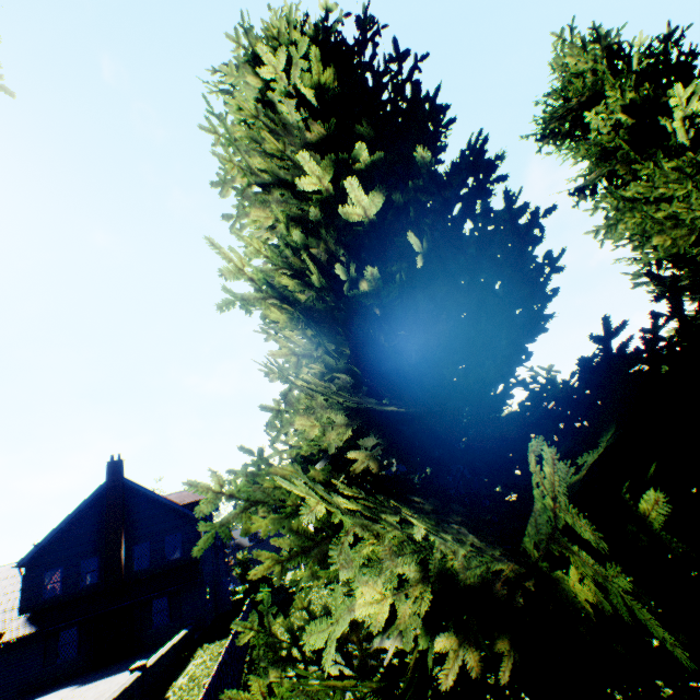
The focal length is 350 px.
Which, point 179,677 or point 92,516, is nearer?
point 179,677

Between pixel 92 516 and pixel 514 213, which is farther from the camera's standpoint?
pixel 92 516

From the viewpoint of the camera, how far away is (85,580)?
24.1 m

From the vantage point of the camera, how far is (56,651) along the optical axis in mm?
20797

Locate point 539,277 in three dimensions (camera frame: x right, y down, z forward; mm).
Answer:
(1727, -662, 3186)

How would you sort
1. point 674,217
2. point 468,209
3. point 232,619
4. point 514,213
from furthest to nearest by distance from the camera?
1. point 232,619
2. point 674,217
3. point 514,213
4. point 468,209

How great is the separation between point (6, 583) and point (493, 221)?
37071mm

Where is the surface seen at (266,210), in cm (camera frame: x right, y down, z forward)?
(-103, -171, 430)

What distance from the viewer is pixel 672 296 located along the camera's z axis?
2471mm

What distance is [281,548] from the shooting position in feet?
252

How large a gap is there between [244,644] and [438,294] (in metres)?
14.1

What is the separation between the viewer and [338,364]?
10.8ft

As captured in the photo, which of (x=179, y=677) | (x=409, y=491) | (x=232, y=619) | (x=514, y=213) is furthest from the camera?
(x=232, y=619)

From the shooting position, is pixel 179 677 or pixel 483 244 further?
pixel 179 677

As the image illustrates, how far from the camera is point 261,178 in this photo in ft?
13.8

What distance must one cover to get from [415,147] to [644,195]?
24.5ft

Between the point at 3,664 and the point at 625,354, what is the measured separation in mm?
33408

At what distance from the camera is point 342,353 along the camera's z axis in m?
3.88

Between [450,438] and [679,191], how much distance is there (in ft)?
27.9

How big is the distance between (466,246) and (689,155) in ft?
25.3

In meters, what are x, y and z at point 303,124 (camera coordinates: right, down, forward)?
(-0.61, -2.98, 4.62)

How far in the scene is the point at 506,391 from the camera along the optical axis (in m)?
4.26

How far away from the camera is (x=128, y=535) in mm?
24344
